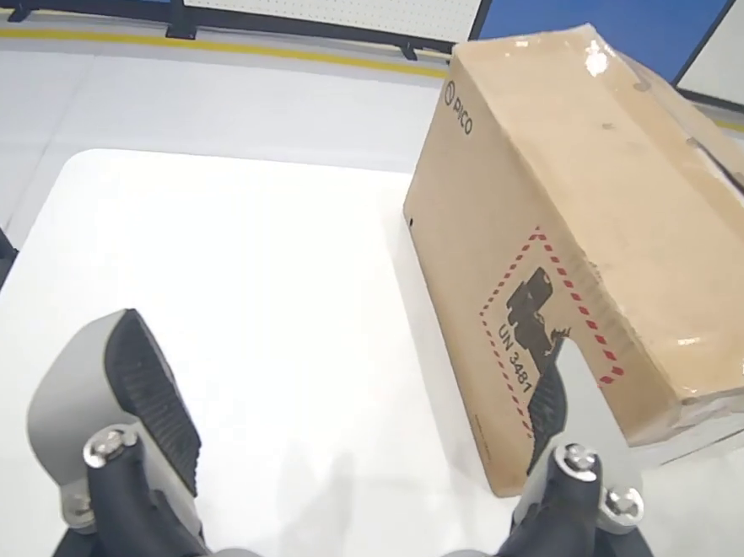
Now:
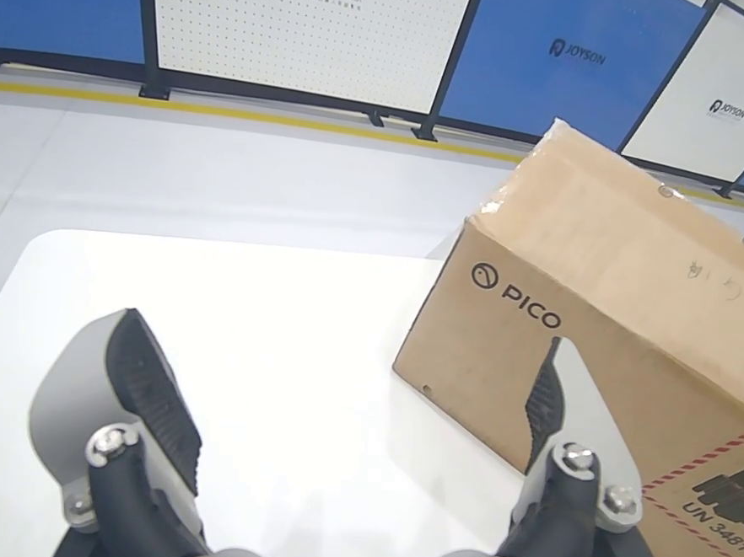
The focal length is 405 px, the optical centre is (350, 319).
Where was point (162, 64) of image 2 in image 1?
[187, 1]
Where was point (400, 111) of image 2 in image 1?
[435, 42]
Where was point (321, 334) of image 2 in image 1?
[334, 244]
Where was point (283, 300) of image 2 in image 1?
[299, 213]
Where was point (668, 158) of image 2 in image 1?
[727, 92]
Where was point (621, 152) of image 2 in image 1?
[676, 84]
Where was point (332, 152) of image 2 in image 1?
[363, 88]
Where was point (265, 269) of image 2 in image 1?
[282, 185]
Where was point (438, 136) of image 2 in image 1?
hidden
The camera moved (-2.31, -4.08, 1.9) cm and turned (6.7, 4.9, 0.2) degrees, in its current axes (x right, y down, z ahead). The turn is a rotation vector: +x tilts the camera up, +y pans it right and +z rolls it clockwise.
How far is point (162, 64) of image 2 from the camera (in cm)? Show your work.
In image 1: (187, 1)
Lens distortion: too large to triangulate
Depth ≈ 188.6 cm
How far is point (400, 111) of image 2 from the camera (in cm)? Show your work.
In image 1: (435, 42)
Lens distortion: too large to triangulate
Depth ≈ 231.9 cm
